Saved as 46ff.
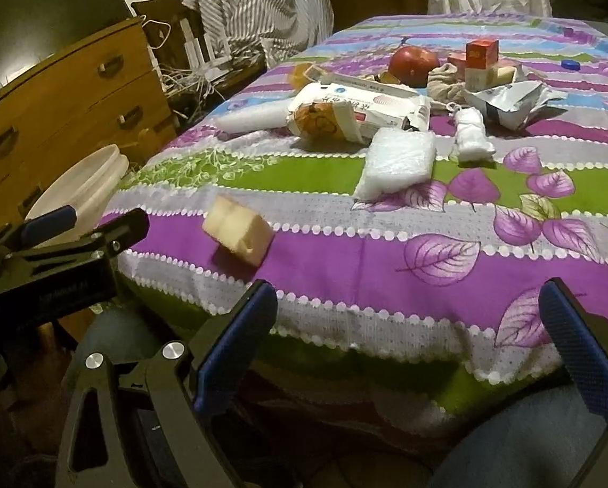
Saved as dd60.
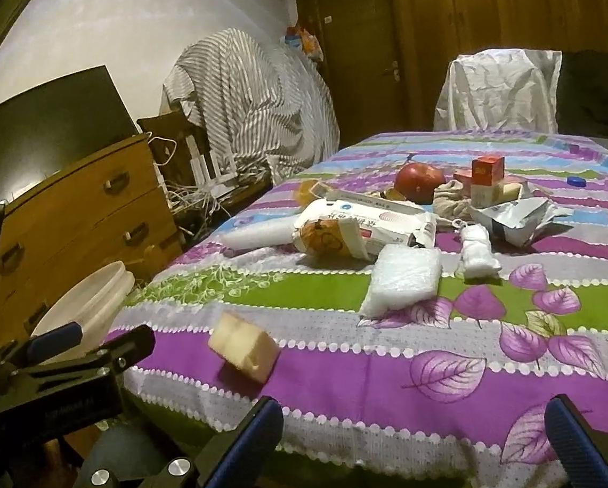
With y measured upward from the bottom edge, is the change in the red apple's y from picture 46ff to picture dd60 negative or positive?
Negative

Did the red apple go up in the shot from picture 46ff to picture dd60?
No

